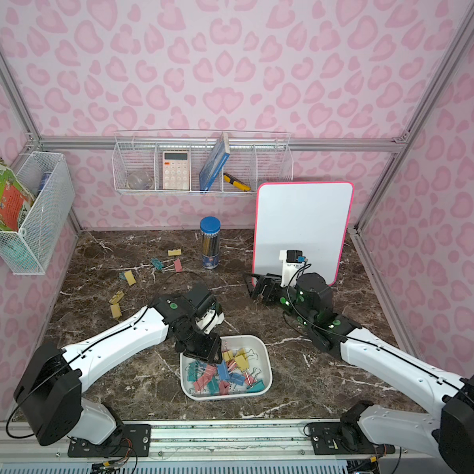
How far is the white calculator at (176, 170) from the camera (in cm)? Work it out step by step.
Endpoints: (176, 149), (176, 190)
Physical span ≈ 13.0 cm
Span in pixels = 190 - 149 = 41 px
Focal length ≈ 300 px
Distance from the camera = focal length * physical span / span in pixels = 300 * 13.0 / 41 = 95.1 cm
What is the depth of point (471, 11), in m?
0.716
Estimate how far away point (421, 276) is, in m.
0.938
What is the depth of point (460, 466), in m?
0.427
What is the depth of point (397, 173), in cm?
103.8
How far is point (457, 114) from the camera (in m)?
0.800
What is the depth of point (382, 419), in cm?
59.2
